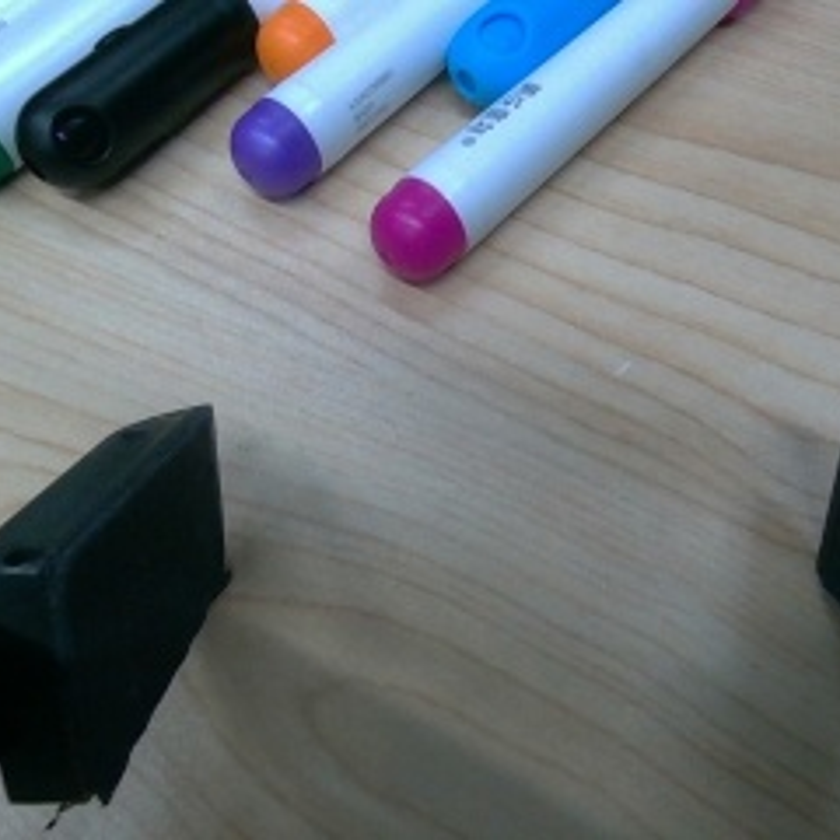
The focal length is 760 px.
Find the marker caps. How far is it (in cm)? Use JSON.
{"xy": [414, 225], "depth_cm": 11.4}
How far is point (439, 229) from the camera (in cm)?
11.5
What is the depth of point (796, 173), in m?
0.13
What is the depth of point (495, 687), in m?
0.10
